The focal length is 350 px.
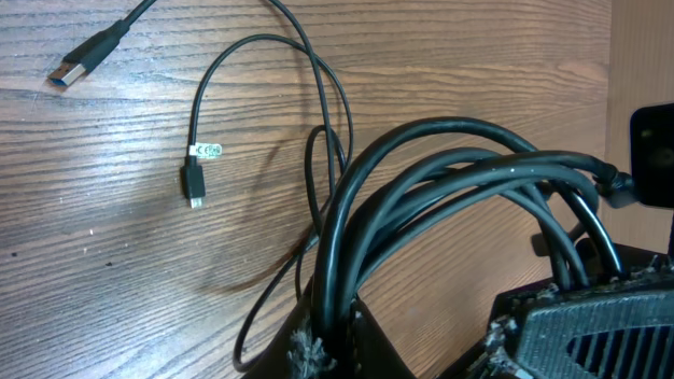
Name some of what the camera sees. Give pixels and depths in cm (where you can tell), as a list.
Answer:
- silver-tipped USB plug (73, 70): 18.4 cm
- cables (444, 158)
- worktop (99, 265): 20.1 cm
- small plug (194, 182): 22.6 cm

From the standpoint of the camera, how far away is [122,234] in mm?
206

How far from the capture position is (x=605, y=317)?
9.5 cm

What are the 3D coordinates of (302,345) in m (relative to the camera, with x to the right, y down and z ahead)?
(-0.007, 0.030, 0.068)

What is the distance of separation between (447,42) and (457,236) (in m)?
0.223

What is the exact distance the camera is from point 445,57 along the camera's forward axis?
14.81 inches

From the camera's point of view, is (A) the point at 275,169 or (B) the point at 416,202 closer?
(B) the point at 416,202

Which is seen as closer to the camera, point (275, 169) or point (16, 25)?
point (16, 25)

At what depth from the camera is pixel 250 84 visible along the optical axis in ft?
0.806

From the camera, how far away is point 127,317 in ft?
0.695

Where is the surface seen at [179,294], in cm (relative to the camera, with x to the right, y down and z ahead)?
(-10.4, 6.9, 23.0)

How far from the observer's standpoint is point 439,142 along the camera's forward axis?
0.387 m

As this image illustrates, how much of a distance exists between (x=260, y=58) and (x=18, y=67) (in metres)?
0.132

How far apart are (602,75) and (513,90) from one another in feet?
1.201

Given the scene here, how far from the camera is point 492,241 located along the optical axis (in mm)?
480

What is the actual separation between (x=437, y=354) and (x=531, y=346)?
0.374 meters

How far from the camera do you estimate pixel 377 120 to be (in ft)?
1.065

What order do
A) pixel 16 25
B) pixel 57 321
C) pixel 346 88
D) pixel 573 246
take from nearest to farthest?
pixel 573 246
pixel 16 25
pixel 57 321
pixel 346 88
